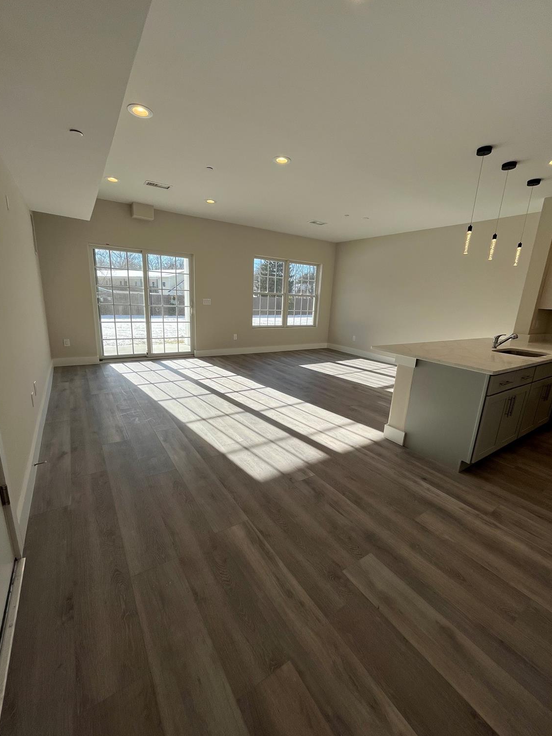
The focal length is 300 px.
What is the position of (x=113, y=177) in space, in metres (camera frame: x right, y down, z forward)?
(-2.15, -2.52, 3.99)

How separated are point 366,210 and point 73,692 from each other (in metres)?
5.79

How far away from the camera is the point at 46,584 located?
4.67 ft

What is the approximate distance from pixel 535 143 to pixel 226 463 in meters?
3.87

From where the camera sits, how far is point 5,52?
1346 mm

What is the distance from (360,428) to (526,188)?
11.8ft

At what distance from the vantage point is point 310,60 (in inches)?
73.2

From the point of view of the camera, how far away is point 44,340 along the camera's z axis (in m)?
4.28

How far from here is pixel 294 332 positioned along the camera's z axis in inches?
308

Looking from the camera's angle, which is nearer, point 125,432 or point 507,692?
point 507,692

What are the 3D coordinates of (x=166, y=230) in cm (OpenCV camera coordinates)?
(-208, -259, 569)

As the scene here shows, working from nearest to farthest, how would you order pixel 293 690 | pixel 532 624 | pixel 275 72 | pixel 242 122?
pixel 293 690 < pixel 532 624 < pixel 275 72 < pixel 242 122

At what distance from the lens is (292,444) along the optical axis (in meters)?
2.84

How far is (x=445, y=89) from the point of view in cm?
204

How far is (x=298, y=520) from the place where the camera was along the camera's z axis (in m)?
1.89

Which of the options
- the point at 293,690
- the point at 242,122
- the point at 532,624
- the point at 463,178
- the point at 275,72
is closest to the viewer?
the point at 293,690

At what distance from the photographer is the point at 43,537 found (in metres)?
1.70

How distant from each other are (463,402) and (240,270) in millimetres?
5384

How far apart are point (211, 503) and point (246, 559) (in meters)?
0.51

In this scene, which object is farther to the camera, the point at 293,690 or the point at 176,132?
the point at 176,132

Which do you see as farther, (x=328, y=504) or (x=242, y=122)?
(x=242, y=122)

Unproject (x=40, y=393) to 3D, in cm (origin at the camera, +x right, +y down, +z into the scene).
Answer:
(-244, 26, 312)

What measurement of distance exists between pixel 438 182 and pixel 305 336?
15.8 feet
